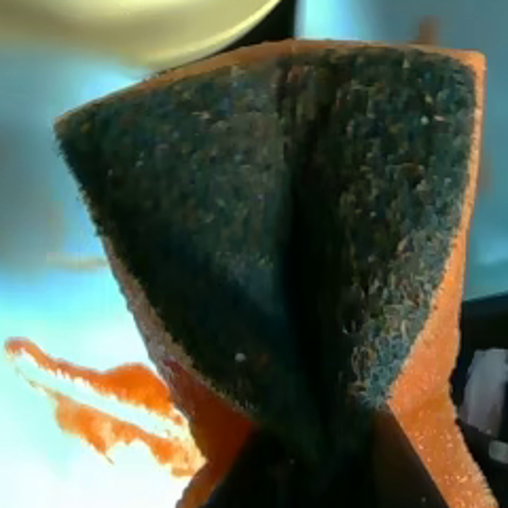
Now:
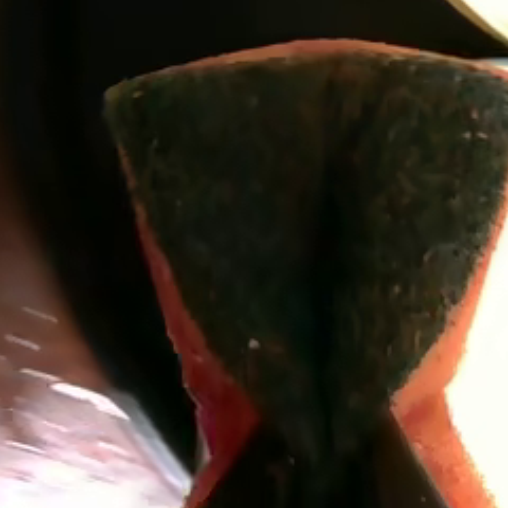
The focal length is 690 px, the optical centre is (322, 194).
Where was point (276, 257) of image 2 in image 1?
moved
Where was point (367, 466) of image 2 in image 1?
on the gripper
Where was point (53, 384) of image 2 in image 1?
out of view
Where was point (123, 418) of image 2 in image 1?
out of view
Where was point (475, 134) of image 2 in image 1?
moved
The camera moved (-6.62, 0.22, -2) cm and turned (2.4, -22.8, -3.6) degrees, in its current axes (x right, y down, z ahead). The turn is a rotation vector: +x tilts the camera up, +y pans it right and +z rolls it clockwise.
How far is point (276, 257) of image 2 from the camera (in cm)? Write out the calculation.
Same point in image 1: it moved, so can't triangulate
Depth by eye ≈ 8.7 cm
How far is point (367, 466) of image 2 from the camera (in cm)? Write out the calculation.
Same point in image 1: it moves with the camera, so can't triangulate
Depth by eye ≈ 7.2 cm
